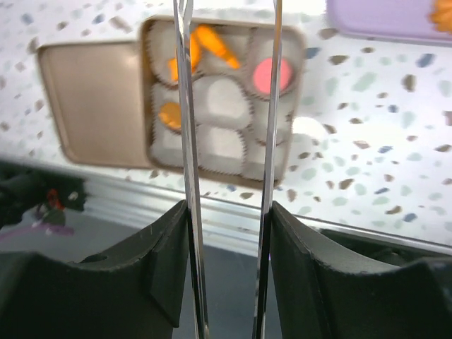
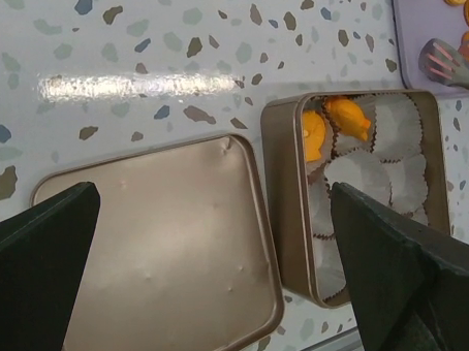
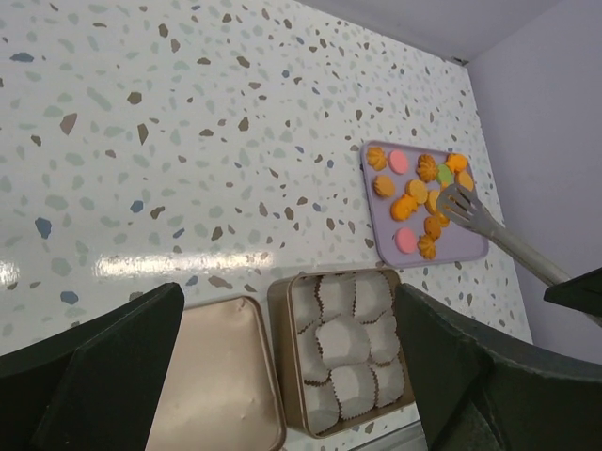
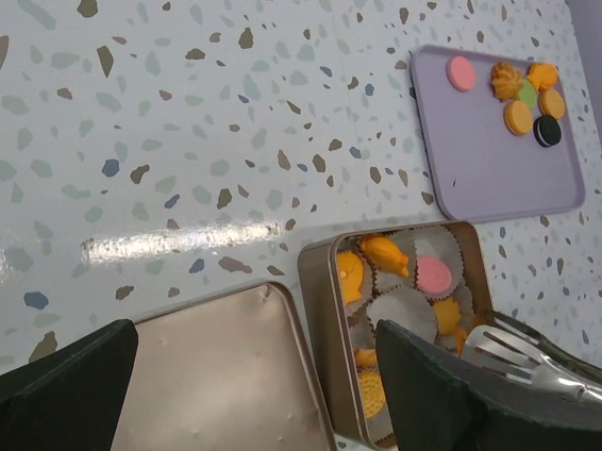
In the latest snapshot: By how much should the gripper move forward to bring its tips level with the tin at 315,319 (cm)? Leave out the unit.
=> 12.7
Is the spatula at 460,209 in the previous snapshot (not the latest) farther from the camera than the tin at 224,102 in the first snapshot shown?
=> Yes
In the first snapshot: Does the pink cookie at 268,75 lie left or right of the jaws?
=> right
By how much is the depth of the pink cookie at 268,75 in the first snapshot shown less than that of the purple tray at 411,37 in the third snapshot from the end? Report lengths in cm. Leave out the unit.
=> 16.3
